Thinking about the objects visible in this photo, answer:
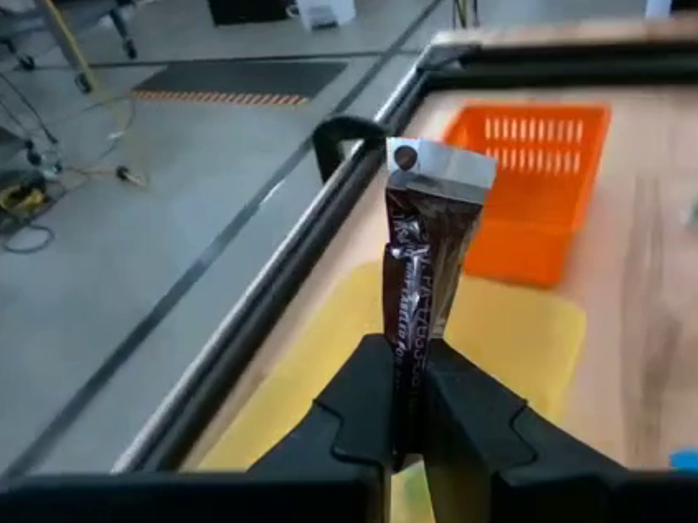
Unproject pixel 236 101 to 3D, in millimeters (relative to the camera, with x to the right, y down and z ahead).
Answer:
(-619, -883, 2964)

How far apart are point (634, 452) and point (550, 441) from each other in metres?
0.231

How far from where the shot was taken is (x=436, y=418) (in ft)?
0.265

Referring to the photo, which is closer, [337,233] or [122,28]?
[337,233]

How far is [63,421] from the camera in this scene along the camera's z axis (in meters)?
1.494

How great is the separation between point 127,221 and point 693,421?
228.3cm

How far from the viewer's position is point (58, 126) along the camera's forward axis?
10.646 ft

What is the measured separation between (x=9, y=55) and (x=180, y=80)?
1.816 metres

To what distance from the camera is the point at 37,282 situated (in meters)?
2.059

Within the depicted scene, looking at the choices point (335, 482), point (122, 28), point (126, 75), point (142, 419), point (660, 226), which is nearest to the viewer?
point (335, 482)

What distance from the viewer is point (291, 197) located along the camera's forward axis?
2.096 metres

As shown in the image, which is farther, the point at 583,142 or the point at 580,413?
the point at 583,142

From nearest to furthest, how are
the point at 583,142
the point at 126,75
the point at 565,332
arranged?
1. the point at 565,332
2. the point at 583,142
3. the point at 126,75

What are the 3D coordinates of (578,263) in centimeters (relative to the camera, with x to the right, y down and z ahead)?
(15.2, 0.1, 35.2)

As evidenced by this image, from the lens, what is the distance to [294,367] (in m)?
0.266

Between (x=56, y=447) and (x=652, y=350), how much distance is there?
155.1cm

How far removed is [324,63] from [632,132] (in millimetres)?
2872

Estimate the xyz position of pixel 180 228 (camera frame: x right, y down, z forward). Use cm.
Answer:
(-66.3, -13.0, 211.6)

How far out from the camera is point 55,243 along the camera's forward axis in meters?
2.255

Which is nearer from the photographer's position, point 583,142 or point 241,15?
point 583,142

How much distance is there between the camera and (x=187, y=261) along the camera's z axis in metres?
1.932

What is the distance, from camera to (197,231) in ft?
6.780

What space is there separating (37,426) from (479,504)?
1.756 m
